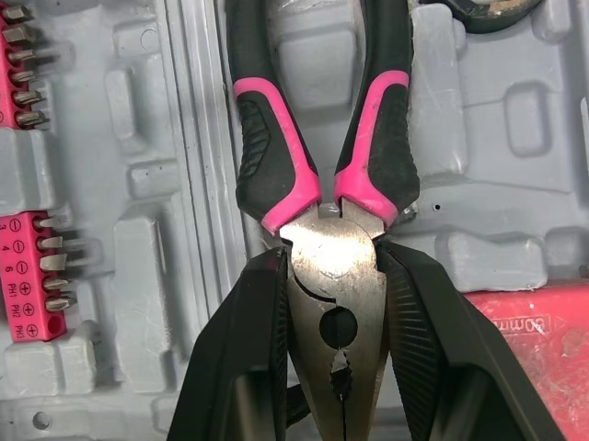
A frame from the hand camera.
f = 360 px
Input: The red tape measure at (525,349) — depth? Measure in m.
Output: Estimated at 0.11 m.
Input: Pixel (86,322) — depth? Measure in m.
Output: Estimated at 0.13 m.
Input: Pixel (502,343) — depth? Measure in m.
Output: Estimated at 0.06 m.
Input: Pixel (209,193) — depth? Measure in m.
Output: Estimated at 0.12 m.
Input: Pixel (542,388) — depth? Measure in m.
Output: Estimated at 0.11 m.
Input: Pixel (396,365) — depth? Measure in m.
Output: Estimated at 0.08 m.
